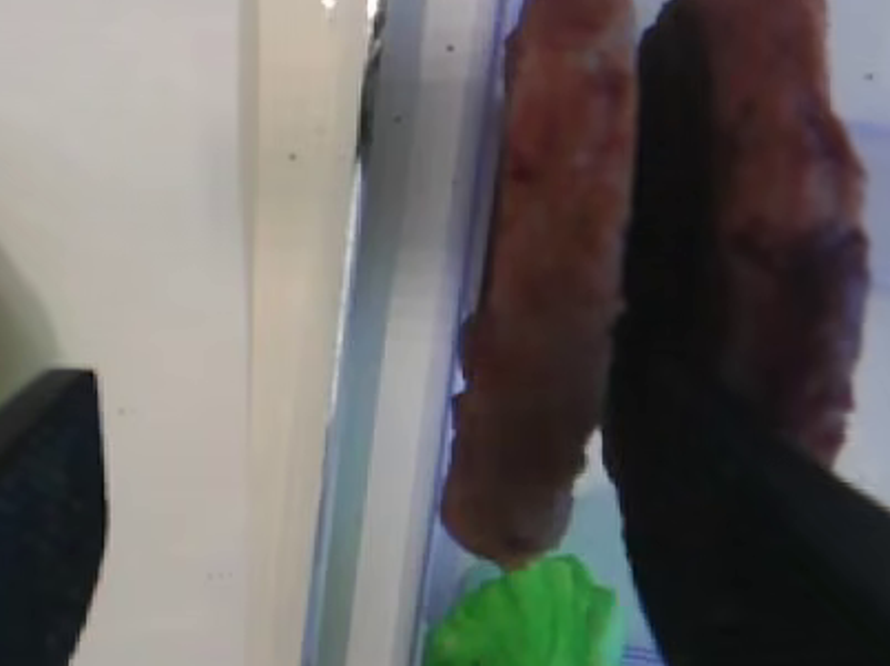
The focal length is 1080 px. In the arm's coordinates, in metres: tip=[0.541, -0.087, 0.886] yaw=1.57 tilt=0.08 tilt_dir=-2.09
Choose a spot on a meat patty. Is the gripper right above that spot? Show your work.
Meat patty: at (536, 328)
Going straight down, the gripper lands at: (400, 180)
Offset right in the image ≈ 0.019 m
Offset up in the image ≈ 0.011 m (measured parallel to the ground, though from here the point appears below the landing spot)
Image right, in the arm's axes = (cos(yaw), sin(yaw)) = (cos(1.57), sin(1.57)) = (0.001, 1.000)
Image up, in the arm's axes = (-sin(yaw), cos(yaw)) = (-1.000, 0.001)
Move = offset right × image right + offset up × image up = 0.019 × (0.001, 1.000) + 0.011 × (-1.000, 0.001) = (-0.011, 0.019) m
Goal = tip + move = (0.541, -0.087) + (-0.011, 0.019) = (0.530, -0.068) m
Distance to move = √((-0.011)² + 0.019²) = 0.022 m
Lined up (within 0.02 m)? 0.022 ≥ 0.02, so no
